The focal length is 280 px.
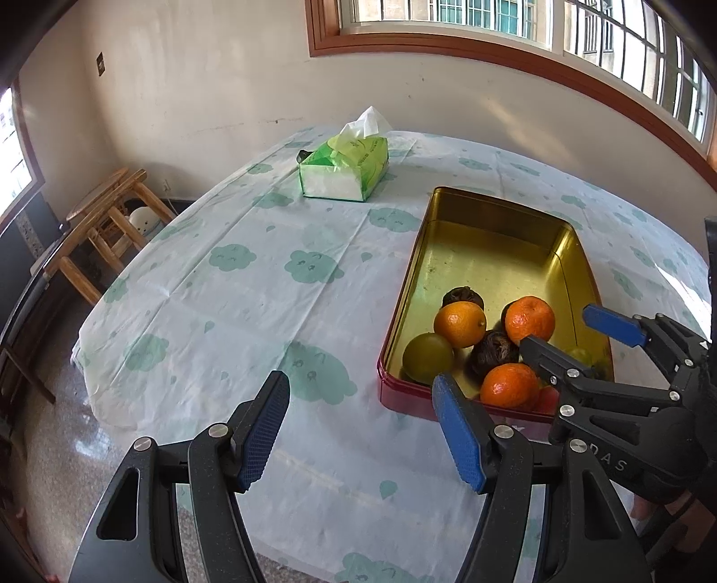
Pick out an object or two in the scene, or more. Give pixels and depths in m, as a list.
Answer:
- table (224, 314): 0.245 m

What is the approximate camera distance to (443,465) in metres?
0.16

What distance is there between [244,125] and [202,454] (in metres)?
1.24

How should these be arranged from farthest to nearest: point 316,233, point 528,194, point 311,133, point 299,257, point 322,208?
point 311,133 > point 528,194 > point 322,208 > point 316,233 > point 299,257

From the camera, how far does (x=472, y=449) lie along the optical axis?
71mm

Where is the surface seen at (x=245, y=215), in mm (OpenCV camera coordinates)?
(-161, -125, 352)

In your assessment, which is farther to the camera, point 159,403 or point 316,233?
point 316,233

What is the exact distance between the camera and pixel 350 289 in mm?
257

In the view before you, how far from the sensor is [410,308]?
0.24 metres

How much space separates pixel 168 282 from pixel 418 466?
0.33 meters

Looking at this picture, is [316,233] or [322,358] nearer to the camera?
[322,358]

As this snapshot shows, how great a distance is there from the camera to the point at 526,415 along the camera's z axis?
0.423 feet

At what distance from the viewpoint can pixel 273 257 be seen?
29.1 cm

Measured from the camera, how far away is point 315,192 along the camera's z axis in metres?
0.36

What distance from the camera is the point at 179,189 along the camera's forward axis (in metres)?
1.38

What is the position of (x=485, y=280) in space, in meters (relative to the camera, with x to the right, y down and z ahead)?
(0.127, -0.023, 0.255)

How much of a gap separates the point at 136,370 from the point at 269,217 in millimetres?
251

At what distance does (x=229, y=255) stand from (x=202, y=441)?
274 millimetres
